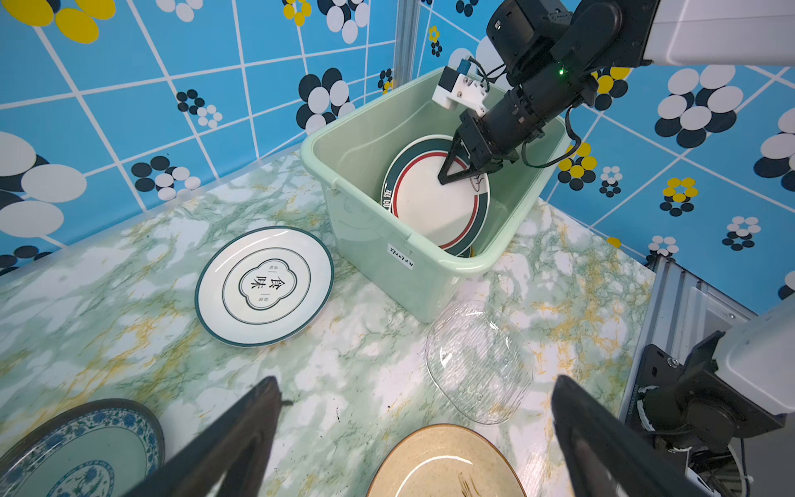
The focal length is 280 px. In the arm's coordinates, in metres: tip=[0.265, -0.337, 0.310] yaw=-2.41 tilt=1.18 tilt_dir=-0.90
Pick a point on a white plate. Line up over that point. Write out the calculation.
White plate: at (263, 287)
Spot straight below the gripper: (374, 460)
Error right in the picture ~ -0.180 m
Error up in the picture ~ 0.191 m
Picture right, in the arm's axes = (cos(yaw), sin(yaw)) = (cos(-2.41), sin(-2.41)) = (-0.744, -0.668)
Picture up, in the arm's axes = (-sin(yaw), cos(yaw)) = (0.668, -0.744)
Move = error right * picture right + error up * picture up = -0.180 * (-0.744, -0.668) + 0.191 * (0.668, -0.744) = (0.262, -0.022) m
New position = tip + move = (0.265, -0.337) + (0.262, -0.022) = (0.527, -0.359) m
Distance to move = sqrt(0.262**2 + (-0.022)**2) = 0.263 m
Lined up before moving (within 0.02 m)? 0.263 >= 0.02, so no
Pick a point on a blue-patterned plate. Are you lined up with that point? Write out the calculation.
Blue-patterned plate: at (89, 454)
Spot straight below the gripper: (374, 460)
Error right in the picture ~ -0.285 m
Error up in the picture ~ 0.007 m
Picture right, in the arm's axes = (cos(yaw), sin(yaw)) = (cos(-2.41), sin(-2.41)) = (-0.744, -0.668)
Picture up, in the arm's axes = (-sin(yaw), cos(yaw)) = (0.668, -0.744)
Move = error right * picture right + error up * picture up = -0.285 * (-0.744, -0.668) + 0.007 * (0.668, -0.744) = (0.217, 0.185) m
New position = tip + move = (0.265, -0.337) + (0.217, 0.185) = (0.482, -0.152) m
Distance to move = sqrt(0.217**2 + 0.185**2) = 0.285 m
Lined up (within 0.02 m)? 0.285 >= 0.02, so no
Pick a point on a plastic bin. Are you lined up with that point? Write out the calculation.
Plastic bin: at (349, 154)
Spot straight below the gripper: (374, 460)
Error right in the picture ~ -0.068 m
Error up in the picture ~ 0.309 m
Picture right, in the arm's axes = (cos(yaw), sin(yaw)) = (cos(-2.41), sin(-2.41)) = (-0.744, -0.668)
Picture up, in the arm's axes = (-sin(yaw), cos(yaw)) = (0.668, -0.744)
Move = error right * picture right + error up * picture up = -0.068 * (-0.744, -0.668) + 0.309 * (0.668, -0.744) = (0.257, -0.184) m
New position = tip + move = (0.265, -0.337) + (0.257, -0.184) = (0.522, -0.521) m
Distance to move = sqrt(0.257**2 + (-0.184)**2) = 0.316 m
Lined up (within 0.02 m)? 0.316 >= 0.02, so no
